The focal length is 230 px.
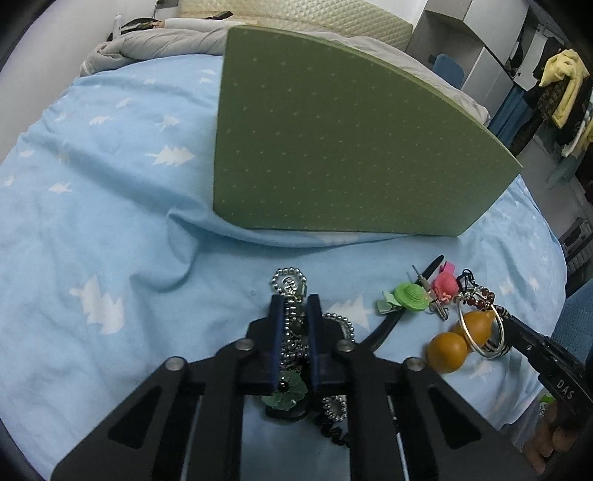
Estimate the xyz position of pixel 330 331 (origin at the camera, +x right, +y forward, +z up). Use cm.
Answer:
(1.6, 9.0, -3.7)

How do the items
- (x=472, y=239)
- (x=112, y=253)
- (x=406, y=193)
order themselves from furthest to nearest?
(x=472, y=239) → (x=406, y=193) → (x=112, y=253)

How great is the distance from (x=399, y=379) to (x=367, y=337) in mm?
53

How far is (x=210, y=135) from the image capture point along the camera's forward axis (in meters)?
0.188

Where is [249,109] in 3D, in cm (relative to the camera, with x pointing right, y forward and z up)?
(-1.7, 7.5, 5.1)

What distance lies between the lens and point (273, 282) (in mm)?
125

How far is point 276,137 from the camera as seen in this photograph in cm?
8.8

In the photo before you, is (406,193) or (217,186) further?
(406,193)

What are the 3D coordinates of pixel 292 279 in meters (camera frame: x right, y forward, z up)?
(-0.001, 0.127, -0.020)

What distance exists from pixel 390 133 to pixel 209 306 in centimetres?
12.5

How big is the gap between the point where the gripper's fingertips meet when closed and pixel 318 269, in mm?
25

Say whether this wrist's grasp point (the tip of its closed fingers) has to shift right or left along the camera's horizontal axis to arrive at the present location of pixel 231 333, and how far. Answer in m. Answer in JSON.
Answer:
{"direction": "left", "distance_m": 0.031}

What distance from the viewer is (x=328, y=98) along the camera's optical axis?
0.251ft

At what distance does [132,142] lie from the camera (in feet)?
0.533

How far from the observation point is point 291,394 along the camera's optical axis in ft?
0.281

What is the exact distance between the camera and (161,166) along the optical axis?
15.4 centimetres

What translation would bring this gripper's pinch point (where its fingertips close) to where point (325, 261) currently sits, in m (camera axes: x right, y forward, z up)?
(0.020, 0.009, 0.024)

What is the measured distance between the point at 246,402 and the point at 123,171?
17.0cm

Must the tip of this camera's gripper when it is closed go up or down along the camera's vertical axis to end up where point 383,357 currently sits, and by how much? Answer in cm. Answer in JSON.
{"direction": "down", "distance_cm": 3.0}

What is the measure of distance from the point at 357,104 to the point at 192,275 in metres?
0.116

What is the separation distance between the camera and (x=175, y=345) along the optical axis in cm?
8.8

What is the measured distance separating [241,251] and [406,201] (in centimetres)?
11.0

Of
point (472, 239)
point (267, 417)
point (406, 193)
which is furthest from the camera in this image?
point (472, 239)

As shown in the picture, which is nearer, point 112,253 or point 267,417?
point 267,417

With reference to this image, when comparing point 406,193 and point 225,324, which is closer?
point 225,324

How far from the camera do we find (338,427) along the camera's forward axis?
3.26 inches

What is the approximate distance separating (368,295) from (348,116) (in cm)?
10.2
